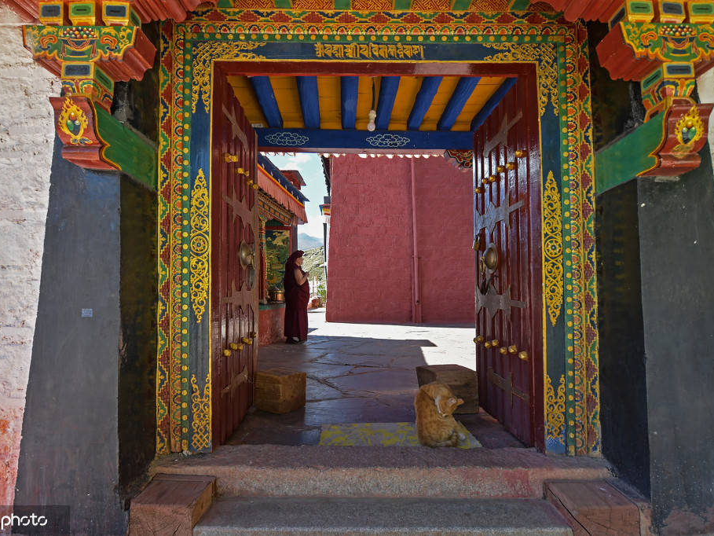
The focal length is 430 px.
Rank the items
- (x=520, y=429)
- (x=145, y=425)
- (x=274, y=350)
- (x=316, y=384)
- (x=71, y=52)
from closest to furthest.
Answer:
(x=71, y=52)
(x=145, y=425)
(x=520, y=429)
(x=316, y=384)
(x=274, y=350)

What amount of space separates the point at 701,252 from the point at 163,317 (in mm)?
2803

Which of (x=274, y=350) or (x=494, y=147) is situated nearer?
(x=494, y=147)

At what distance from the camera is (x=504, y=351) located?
2931mm

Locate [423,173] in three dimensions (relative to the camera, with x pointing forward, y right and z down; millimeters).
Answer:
(11856, 1821, -2588)

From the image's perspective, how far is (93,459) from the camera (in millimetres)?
2009

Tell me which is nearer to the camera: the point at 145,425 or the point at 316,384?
the point at 145,425

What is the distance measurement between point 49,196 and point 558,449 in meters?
3.04

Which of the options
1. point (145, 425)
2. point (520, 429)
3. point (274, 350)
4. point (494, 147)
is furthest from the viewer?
point (274, 350)

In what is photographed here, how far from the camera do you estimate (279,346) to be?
7304mm

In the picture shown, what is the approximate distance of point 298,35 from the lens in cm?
264

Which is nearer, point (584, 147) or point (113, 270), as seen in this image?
point (113, 270)

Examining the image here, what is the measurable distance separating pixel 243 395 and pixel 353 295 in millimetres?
8454

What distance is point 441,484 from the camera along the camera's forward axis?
2314 mm

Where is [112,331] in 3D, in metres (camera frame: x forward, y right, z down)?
(2.05, -1.16, 0.30)

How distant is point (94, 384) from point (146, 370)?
0.29 meters

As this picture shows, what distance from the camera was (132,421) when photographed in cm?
215

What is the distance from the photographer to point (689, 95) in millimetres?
2120

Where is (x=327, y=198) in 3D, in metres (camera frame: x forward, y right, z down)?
(17.91, -1.24, -2.88)

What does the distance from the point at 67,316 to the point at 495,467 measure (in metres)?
2.29

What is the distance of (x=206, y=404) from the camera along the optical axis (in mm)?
2492

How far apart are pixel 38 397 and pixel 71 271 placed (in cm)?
61

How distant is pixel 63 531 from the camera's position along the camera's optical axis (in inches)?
78.6
